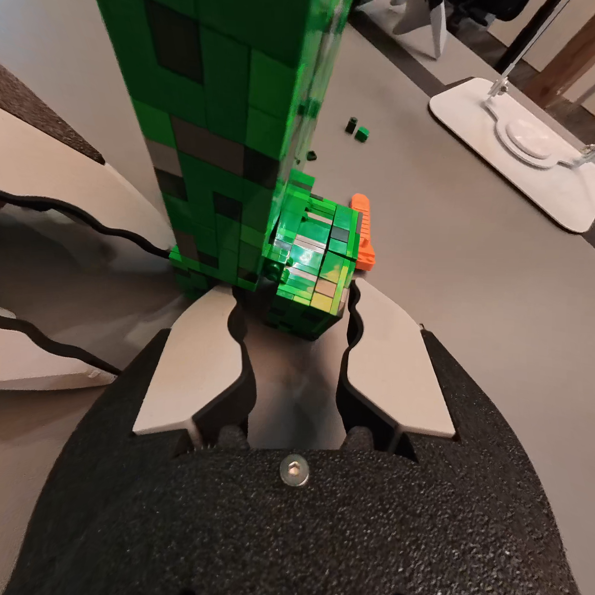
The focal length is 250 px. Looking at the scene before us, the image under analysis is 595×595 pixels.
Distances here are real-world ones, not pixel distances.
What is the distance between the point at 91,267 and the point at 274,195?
13.9cm

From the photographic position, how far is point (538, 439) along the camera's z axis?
16.6cm

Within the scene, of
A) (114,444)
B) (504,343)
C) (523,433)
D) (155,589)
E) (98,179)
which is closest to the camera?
(155,589)

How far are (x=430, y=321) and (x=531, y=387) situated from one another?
86 mm

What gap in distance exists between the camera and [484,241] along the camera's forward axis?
23.0 centimetres

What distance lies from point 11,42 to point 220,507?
34.5cm

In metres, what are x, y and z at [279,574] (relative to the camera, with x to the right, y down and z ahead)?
(-0.003, 0.042, 0.038)

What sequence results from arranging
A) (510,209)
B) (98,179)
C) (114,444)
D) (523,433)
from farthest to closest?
1. (510,209)
2. (523,433)
3. (98,179)
4. (114,444)

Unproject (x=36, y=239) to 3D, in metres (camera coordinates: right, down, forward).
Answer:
(-0.149, -0.033, 0.143)

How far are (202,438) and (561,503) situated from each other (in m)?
0.23

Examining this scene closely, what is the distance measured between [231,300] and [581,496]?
24.7 centimetres

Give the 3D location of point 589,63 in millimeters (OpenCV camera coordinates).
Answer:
(1697, -1356, 1450)

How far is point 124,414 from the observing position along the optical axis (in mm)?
63

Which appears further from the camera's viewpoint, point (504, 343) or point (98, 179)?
point (504, 343)

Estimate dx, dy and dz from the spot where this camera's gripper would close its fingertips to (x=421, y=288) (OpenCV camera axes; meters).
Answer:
(0.096, 0.002, 0.050)

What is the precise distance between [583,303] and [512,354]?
112 millimetres

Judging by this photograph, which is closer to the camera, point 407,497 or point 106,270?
point 407,497

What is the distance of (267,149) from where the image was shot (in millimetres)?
51

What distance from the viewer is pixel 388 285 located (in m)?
0.19

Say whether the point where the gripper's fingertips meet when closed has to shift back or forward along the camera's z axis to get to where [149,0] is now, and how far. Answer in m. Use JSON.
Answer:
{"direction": "back", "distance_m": 0.108}

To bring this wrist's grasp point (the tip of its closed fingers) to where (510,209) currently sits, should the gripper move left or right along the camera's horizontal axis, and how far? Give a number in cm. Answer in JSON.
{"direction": "right", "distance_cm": 21.9}

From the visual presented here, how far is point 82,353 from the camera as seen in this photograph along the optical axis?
0.11 metres

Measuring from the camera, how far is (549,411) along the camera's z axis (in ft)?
0.58

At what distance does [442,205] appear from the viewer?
9.28 inches

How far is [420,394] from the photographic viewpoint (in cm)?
6.8

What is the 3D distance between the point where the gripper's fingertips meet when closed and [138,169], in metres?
0.14

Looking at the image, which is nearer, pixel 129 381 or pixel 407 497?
pixel 407 497
